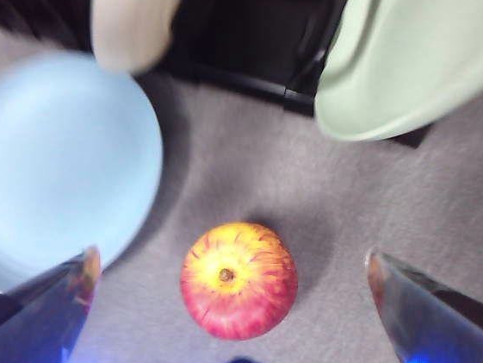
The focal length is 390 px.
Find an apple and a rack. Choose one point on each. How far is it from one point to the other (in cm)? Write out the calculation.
Apple: at (239, 278), depth ≈ 22.1 cm
Rack: at (250, 42), depth ≈ 32.0 cm
Gap across the image ≈ 17.1 cm
Depth gap = 32.0 − 22.1 = 9.9 cm
Distance = √(gap across the image² + depth gap²) = √(17.1² + 9.9²) = 19.8 cm
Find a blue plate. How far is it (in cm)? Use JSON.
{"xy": [49, 164], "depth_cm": 33.4}
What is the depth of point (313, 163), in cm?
29.1
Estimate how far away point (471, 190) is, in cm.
26.5
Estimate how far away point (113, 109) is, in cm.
33.0
